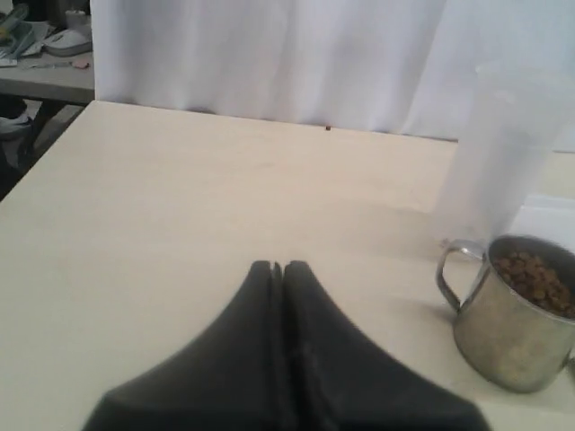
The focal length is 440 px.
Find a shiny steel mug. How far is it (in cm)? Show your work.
Pixel: (517, 345)
Edges: (505, 235), (505, 387)
Apparent size = 387 - 235 = 152 px
Physical size: about 10.9 cm
Depth = focal length * physical size / apparent size = 440 * 10.9 / 152 = 31.6 cm
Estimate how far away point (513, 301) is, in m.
0.288
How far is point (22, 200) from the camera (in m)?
0.425
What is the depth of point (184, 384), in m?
0.060
